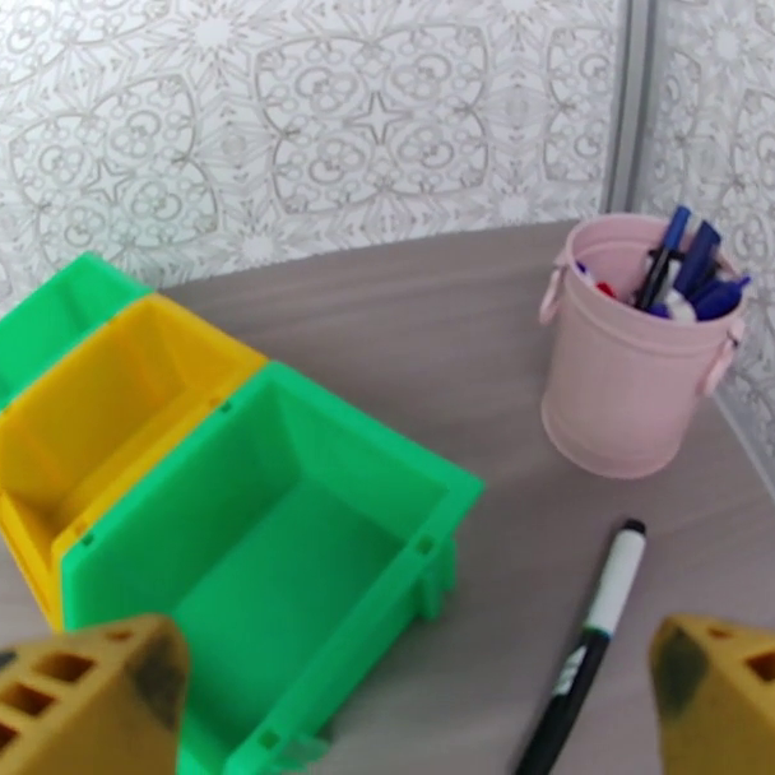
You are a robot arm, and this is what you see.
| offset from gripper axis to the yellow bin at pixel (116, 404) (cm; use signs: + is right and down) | (-20.0, 5.9) |
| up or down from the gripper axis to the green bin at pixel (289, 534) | down |
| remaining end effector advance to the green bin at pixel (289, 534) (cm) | 15.0 |
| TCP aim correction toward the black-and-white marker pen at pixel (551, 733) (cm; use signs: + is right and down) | (5.1, 13.0) |
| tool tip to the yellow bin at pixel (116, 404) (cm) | 29.2 |
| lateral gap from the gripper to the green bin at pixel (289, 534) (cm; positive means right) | -7.5 |
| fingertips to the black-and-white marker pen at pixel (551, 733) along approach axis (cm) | 4.2 |
